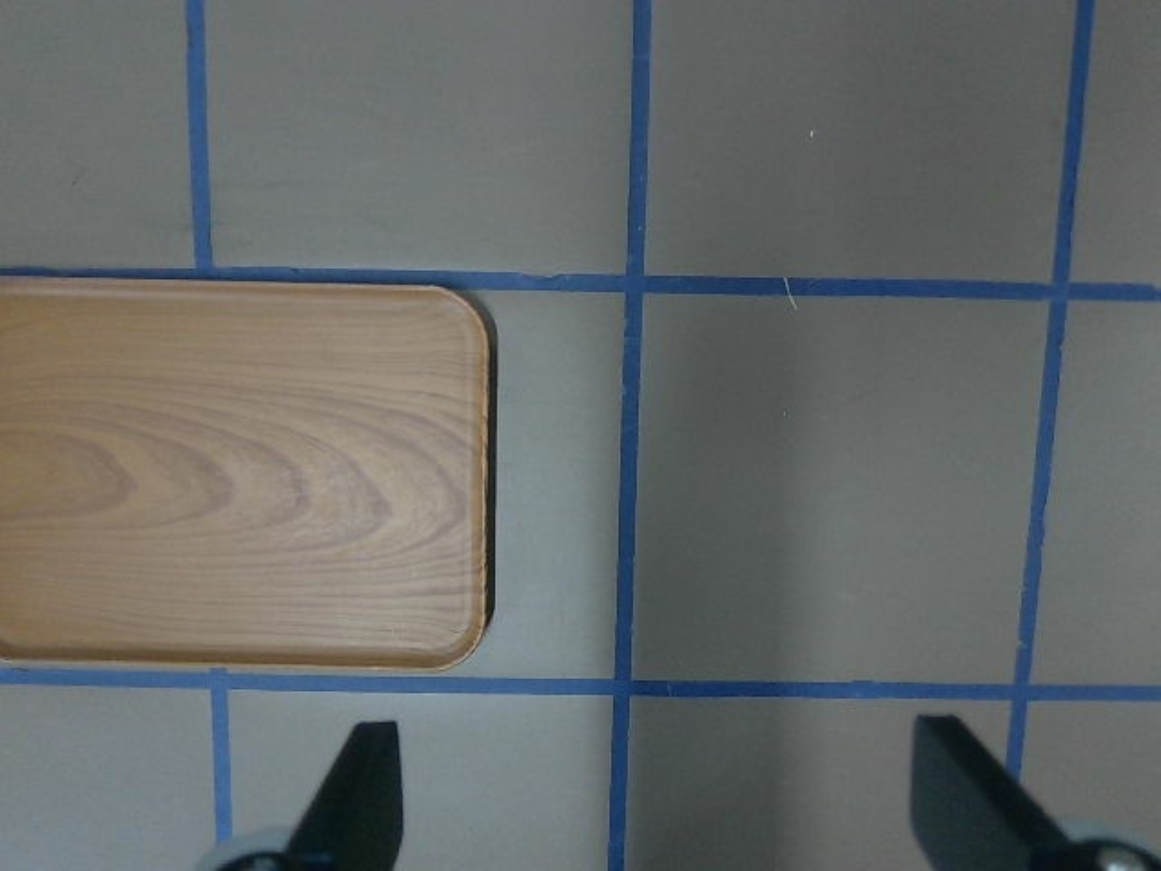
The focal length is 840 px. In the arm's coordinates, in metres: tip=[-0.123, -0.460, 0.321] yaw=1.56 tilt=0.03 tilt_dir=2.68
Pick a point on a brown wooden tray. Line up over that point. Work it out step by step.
Brown wooden tray: at (243, 467)
Where the gripper would land: (603, 489)
Offset right in the image ≈ -0.208 m
Offset up in the image ≈ 0.019 m
Image right, in the arm's axes = (cos(yaw), sin(yaw)) = (cos(1.56), sin(1.56)) = (0.011, 1.000)
Image up, in the arm's axes = (-sin(yaw), cos(yaw)) = (-1.000, 0.011)
Move = offset right × image right + offset up × image up = -0.208 × (0.011, 1.000) + 0.019 × (-1.000, 0.011) = (-0.021, -0.208) m
Target = tip + move = (-0.123, -0.460) + (-0.021, -0.208) = (-0.144, -0.668) m
Length of the move = √((-0.021)² + (-0.208)²) = 0.209 m
Lined up before moving (within 0.02 m)? 0.209 ≥ 0.02, so no
